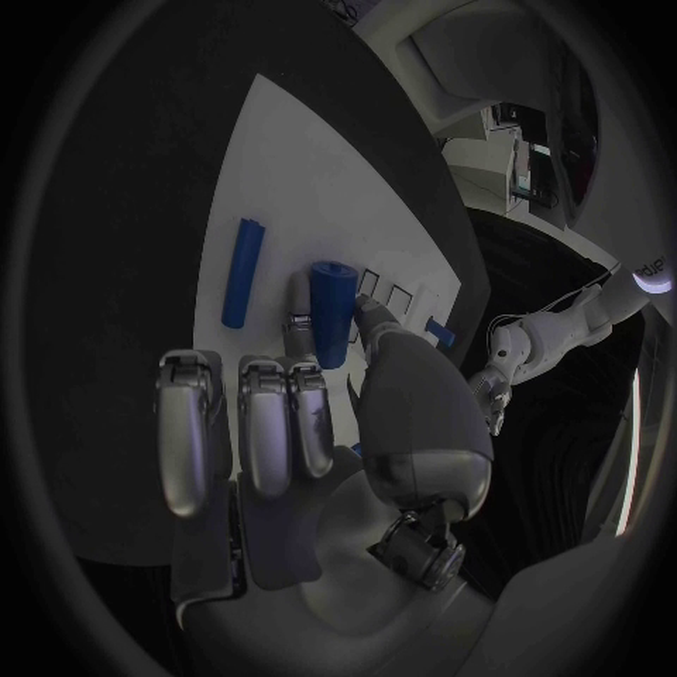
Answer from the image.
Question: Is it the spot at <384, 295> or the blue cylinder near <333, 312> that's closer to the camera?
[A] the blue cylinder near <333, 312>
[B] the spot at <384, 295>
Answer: A

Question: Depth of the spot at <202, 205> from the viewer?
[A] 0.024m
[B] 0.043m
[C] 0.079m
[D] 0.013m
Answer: C

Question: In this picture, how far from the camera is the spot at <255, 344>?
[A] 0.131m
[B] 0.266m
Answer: A

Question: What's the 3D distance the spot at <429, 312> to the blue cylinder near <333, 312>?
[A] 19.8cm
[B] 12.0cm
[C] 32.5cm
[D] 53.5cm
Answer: A

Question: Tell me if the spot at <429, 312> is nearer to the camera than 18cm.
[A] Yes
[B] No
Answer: B

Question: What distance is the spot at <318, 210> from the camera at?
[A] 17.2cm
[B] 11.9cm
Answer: B

